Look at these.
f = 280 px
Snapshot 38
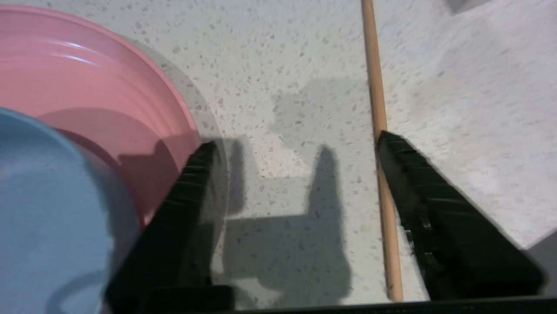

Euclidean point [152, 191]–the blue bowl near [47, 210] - 54 mm
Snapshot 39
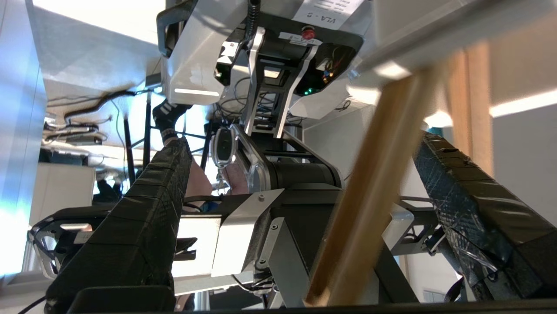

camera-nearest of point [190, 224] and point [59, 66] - point [190, 224]
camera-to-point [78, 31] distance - 869 mm
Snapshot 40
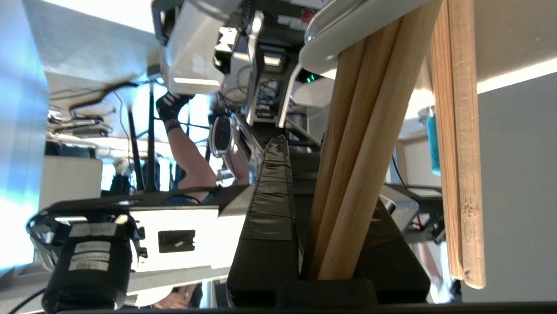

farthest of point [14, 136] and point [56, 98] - point [56, 98]
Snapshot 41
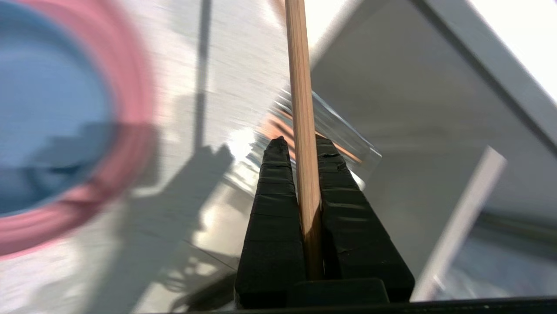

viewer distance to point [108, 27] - 204 mm
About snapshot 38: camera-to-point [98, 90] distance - 172 mm
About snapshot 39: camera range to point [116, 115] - 1462 mm
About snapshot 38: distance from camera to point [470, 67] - 199 mm
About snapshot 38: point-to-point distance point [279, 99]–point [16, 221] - 161 mm
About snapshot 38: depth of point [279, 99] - 185 mm
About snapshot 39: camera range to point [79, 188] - 2070 mm
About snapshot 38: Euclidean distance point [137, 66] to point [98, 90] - 33 mm
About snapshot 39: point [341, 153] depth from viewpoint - 1560 mm
